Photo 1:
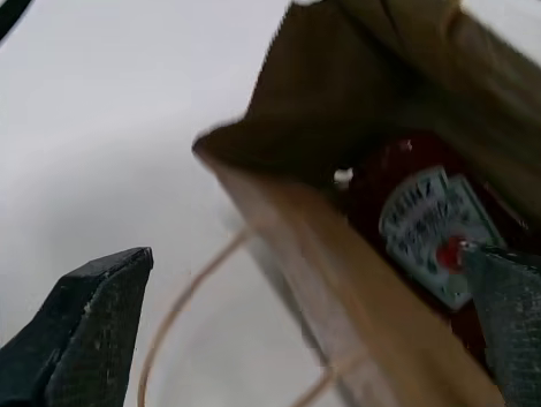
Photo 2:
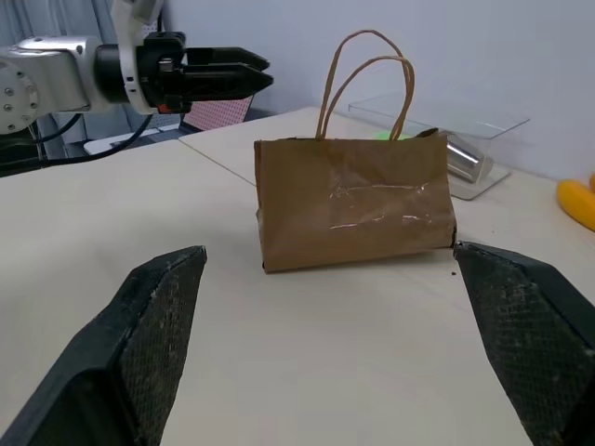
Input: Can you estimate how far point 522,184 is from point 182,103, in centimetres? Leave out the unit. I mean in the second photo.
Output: 52.3
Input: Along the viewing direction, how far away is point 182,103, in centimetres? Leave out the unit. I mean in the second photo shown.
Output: 32.0
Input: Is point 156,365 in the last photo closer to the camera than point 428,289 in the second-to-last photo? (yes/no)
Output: yes
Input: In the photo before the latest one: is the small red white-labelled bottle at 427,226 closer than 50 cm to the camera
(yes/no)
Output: yes
